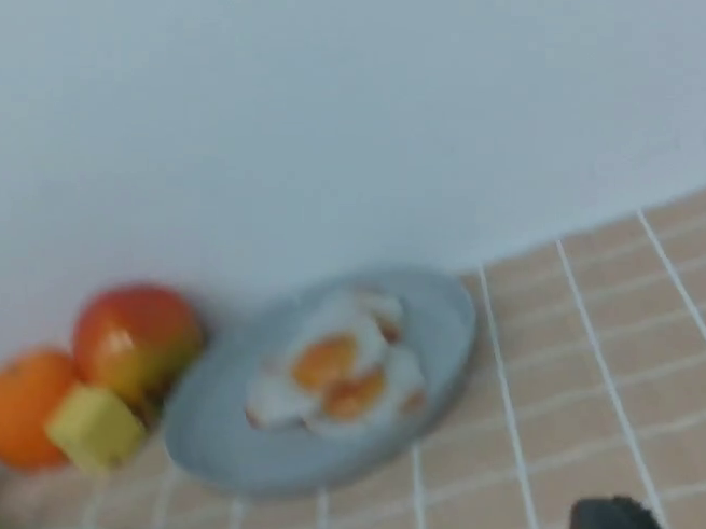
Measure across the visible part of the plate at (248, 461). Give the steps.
True span ≈ 18.0 cm
Opposite edges: (181, 467), (472, 302)
Span in the image = √((472 - 181)² + (467 - 302)²) = 335 px
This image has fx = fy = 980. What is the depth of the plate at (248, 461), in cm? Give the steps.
Depth = focal length × true span / span in the image = 980 × 18.0 / 335 = 52.7 cm
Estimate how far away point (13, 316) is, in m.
0.644
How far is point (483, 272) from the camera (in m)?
0.587
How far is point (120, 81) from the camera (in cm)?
55.7
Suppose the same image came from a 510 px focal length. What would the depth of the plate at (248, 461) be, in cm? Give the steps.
Depth = focal length × true span / span in the image = 510 × 18.0 / 335 = 27.4 cm
